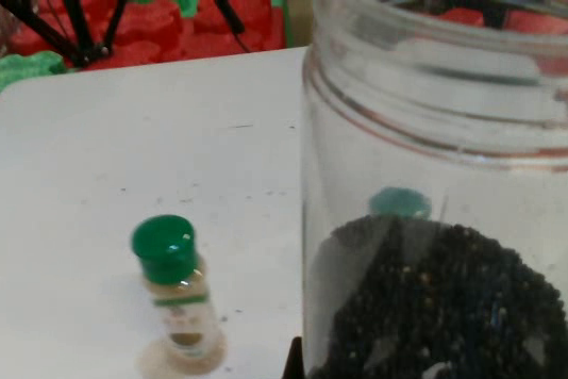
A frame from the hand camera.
To widen the gap between the spice bottle at column 164, row 240 and the jar at column 471, row 359 by moving only the jar at column 471, row 359, should it be shoved left or right in the image? right
Suppose the spice bottle at column 164, row 240 slid a tiny bit left within the picture. Would its on-screen distance from the jar at column 471, row 359 grow? yes
When painting this scene from back to front, would the jar at column 471, row 359 be painted before the spice bottle at column 164, row 240? no
